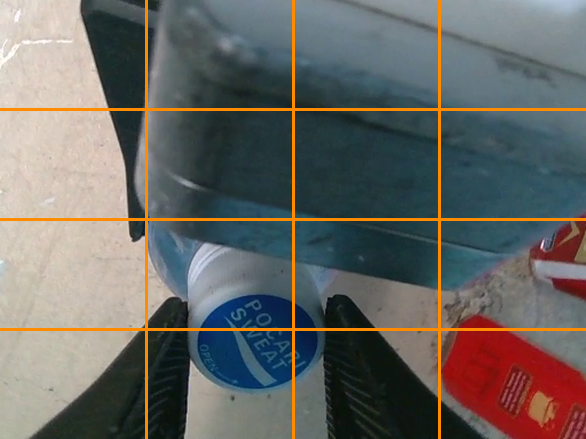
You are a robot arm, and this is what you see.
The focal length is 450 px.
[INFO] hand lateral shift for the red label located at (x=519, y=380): 16.4 centimeters right.
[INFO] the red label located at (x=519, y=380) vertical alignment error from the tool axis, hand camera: 17.2 centimeters down.
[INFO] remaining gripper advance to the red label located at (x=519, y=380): 11.5 centimeters.
